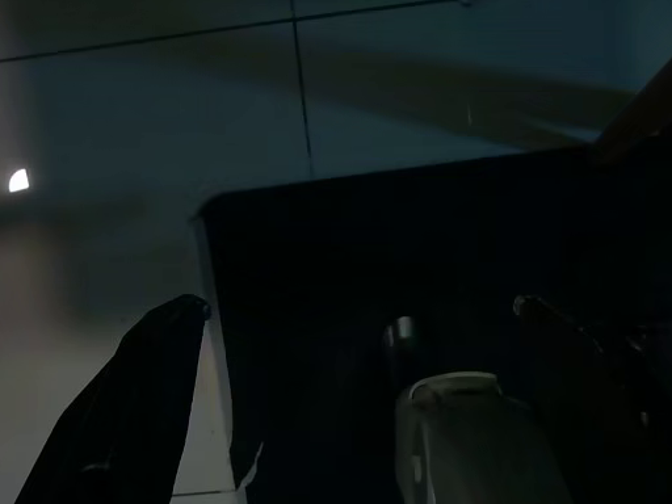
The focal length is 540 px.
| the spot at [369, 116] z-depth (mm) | 653 |
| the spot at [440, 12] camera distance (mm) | 642 |
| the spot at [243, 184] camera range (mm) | 661 |
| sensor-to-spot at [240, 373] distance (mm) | 683 |
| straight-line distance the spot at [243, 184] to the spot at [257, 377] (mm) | 246 |
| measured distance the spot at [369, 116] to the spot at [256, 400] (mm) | 386 |
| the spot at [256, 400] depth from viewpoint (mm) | 687 |
